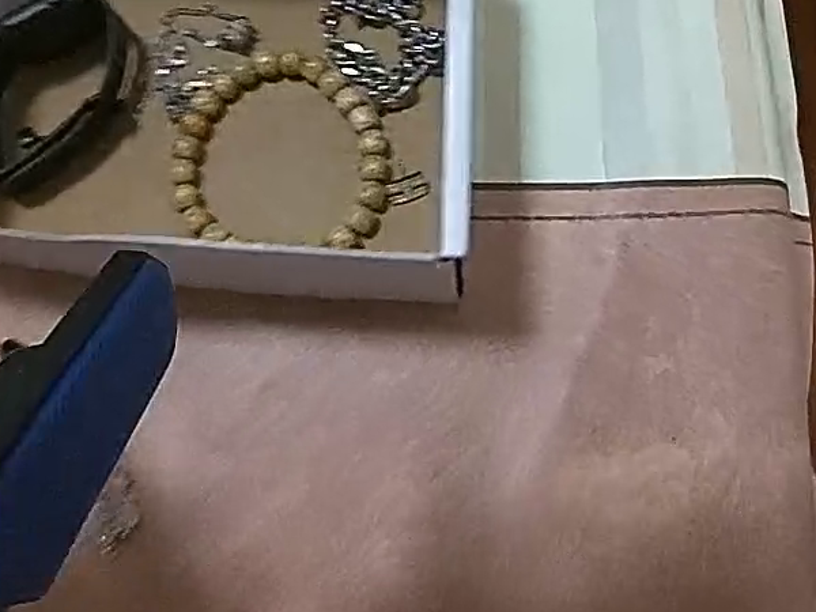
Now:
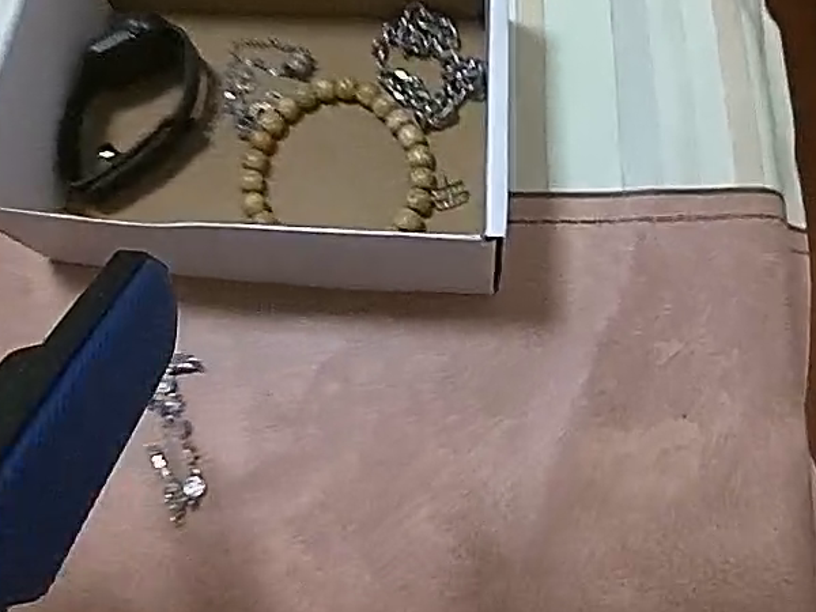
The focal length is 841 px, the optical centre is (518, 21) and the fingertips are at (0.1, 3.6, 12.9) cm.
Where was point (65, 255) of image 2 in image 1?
out of view
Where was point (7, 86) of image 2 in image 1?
out of view
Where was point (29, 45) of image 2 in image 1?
out of view
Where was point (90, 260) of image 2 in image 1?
[16, 261]
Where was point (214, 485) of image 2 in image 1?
[148, 516]
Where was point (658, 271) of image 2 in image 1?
[647, 275]
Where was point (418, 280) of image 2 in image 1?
[373, 289]
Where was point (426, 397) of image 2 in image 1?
[383, 419]
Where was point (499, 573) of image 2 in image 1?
out of view
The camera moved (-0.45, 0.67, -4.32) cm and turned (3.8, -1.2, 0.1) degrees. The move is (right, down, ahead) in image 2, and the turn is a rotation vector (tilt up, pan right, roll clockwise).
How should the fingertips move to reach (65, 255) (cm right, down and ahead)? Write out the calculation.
Match in image 1: out of view, so can't triangulate
Estimated depth ≈ 27.3 cm
Right of the camera ≈ -16.9 cm
Down from the camera ≈ 8.7 cm
Offset = (right, down, depth) - fingertips = (-16.9, 8.7, 27.3) - (0.1, 3.6, 12.9) = (-17.0, 5.1, 14.4) cm
Would the fingertips close on that exact spot? no
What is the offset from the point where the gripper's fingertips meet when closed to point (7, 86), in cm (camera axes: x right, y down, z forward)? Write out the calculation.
Match in image 1: out of view, so can't triangulate
Estimated depth ≈ 25.6 cm
Right of the camera ≈ -18.0 cm
Down from the camera ≈ 2.3 cm
Offset = (right, down, depth) - fingertips = (-18.0, 2.3, 25.6) - (0.1, 3.6, 12.9) = (-18.1, -1.3, 12.7) cm
Would the fingertips close on that exact spot? no
